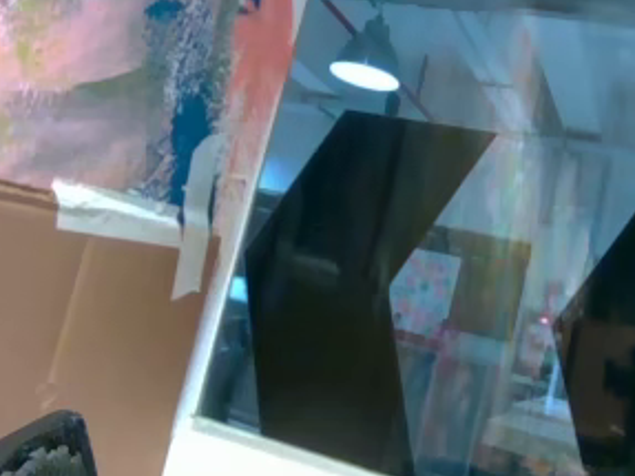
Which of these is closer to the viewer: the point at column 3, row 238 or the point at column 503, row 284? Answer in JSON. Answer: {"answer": "point at column 3, row 238"}
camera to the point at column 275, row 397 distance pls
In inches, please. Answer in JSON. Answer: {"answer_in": 35.9}
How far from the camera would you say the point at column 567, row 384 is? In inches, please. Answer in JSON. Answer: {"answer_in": 30.1}
